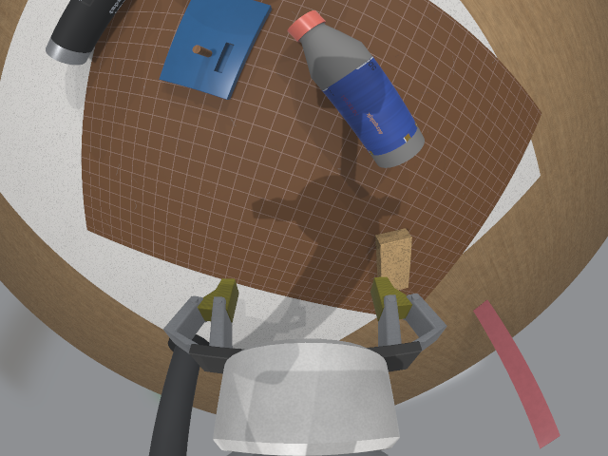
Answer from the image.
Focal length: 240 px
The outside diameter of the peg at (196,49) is 0.3 inches.
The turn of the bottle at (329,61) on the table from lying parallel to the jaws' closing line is 51°.
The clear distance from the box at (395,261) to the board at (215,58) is 8.9 inches.
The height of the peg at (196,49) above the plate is 1.2 inches.
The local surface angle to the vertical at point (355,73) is 89°.
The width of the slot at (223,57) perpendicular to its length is 0.3 inches.
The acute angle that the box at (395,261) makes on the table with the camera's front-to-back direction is 8°.
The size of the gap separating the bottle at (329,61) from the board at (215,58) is 1.1 inches.
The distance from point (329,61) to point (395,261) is 9.4 inches.
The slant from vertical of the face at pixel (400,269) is 90°.
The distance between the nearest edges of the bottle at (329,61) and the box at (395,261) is 3.9 inches.
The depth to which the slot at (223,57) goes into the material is 0.4 inches.
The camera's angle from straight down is 32°.
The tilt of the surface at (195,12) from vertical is 90°.
